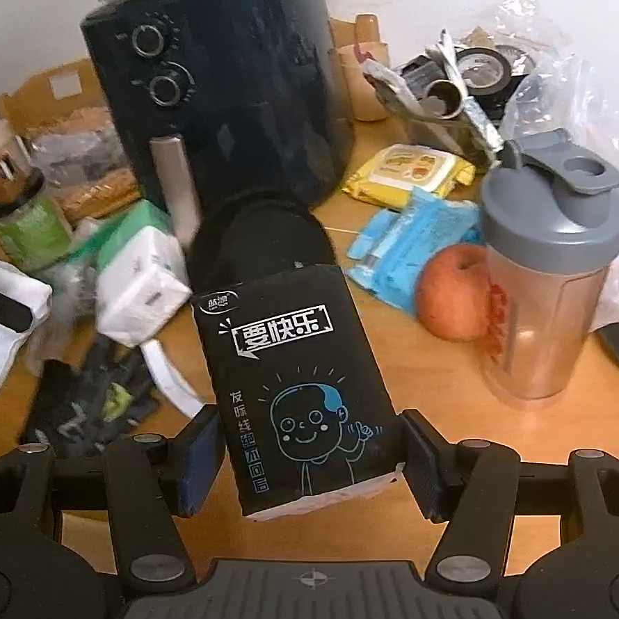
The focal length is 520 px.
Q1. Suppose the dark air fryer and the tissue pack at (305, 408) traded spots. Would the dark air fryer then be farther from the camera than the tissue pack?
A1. no

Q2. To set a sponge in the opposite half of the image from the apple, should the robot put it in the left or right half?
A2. left

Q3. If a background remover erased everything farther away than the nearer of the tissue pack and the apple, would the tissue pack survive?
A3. yes

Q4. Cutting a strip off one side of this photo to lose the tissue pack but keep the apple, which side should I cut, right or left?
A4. left

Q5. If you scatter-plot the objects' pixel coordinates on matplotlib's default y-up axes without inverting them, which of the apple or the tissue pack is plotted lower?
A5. the apple

